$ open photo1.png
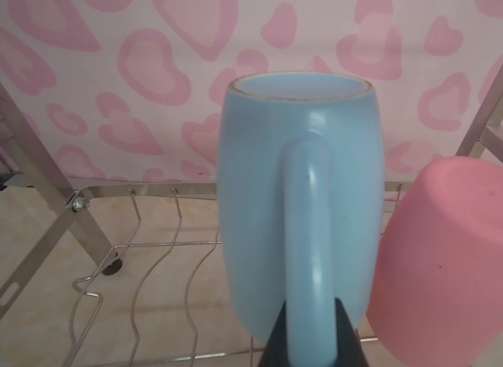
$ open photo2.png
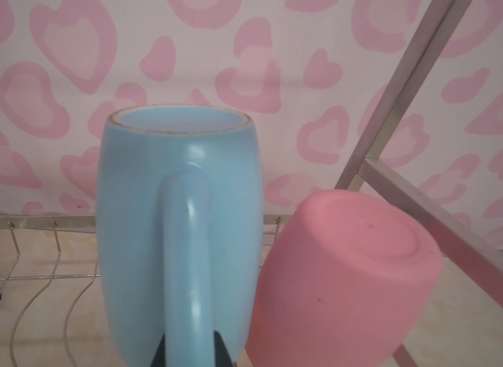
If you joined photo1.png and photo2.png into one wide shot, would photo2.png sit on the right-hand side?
Yes.
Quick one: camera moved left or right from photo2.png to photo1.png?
Left.
